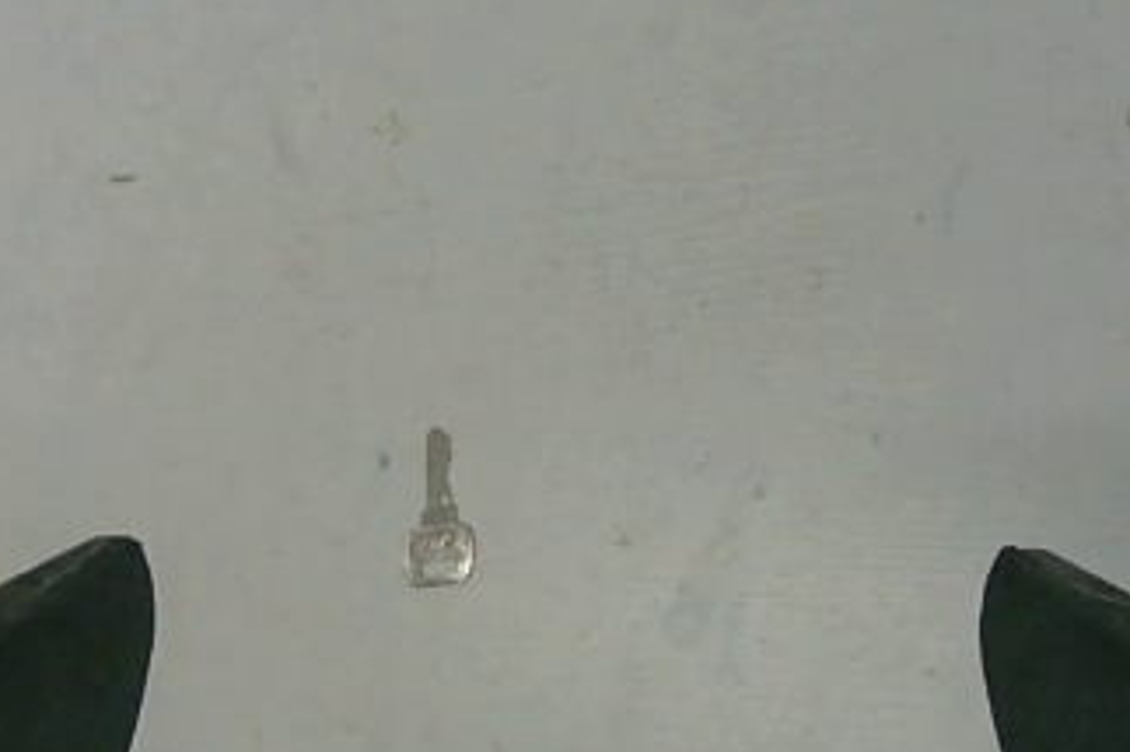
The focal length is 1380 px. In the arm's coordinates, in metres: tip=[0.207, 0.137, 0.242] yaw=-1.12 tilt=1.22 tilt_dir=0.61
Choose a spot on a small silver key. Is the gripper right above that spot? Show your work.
Small silver key: pixel (439, 547)
Going straight down, the gripper lands at: (947, 739)
Gap right in the image ≈ -0.156 m
Gap up in the image ≈ 0.065 m
Image right, in the arm's axes = (cos(yaw), sin(yaw)) = (cos(-1.12), sin(-1.12)) = (0.436, -0.900)
Image up, in the arm's axes = (-sin(yaw), cos(yaw)) = (0.900, 0.436)
Move = gap right × image right + gap up × image up = -0.156 × (0.436, -0.900) + 0.065 × (0.900, 0.436) = (-0.010, 0.169) m
New position = tip + move = (0.207, 0.137) + (-0.010, 0.169) = (0.197, 0.306) m
Distance to move = √((-0.010)² + 0.169²) = 0.169 m
Lined up (within 0.02 m)? 0.169 ≥ 0.02, so no
